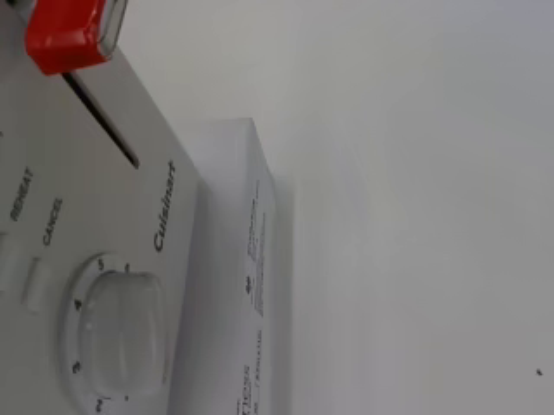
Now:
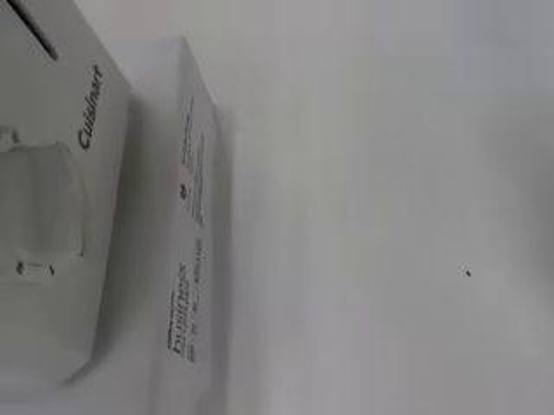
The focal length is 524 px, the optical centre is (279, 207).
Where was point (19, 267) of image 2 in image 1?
[99, 404]
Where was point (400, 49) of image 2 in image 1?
[468, 127]
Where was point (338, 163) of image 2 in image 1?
[402, 249]
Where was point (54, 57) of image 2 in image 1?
[136, 165]
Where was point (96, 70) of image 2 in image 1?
[170, 165]
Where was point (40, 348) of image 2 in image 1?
out of view
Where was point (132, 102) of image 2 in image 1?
[199, 189]
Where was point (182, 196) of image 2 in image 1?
[247, 290]
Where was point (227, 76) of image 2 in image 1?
[286, 146]
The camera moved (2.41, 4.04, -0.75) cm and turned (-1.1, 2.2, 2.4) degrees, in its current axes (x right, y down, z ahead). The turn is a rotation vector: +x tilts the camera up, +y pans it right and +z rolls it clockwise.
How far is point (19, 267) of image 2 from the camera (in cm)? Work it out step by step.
Same point in image 1: (99, 404)
Lens distortion: small
Corrected for the turn = (99, 404) rotated by (1.1, -2.2, -2.4) degrees = (86, 403)
Disparity in y = 403 - 267 = 136 px
Pixels from centre = 403 - 207 = 196 px
Depth = (focal length * move down - pixels from centre * move ahead) / disparity = (524 * 4.04 - 196 * (-0.75)) / 136 = (2116.96 - (-147)) / 136 = 2263.96 / 136 = 16.6 cm
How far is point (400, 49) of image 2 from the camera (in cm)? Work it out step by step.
Same point in image 1: (468, 127)
Lens distortion: small
Corrected for the turn = (468, 127) rotated by (1.1, -2.2, -2.4) degrees = (442, 110)
Disparity in y = 110 - 49 = 61 px
Pixels from centre = 110 - 207 = -97 px
Depth = (focal length * move down - pixels from centre * move ahead) / disparity = (524 * 4.04 - (-97) * (-0.75)) / 61 = (2116.96 - 72.75) / 61 = 2044.21 / 61 = 33.5 cm
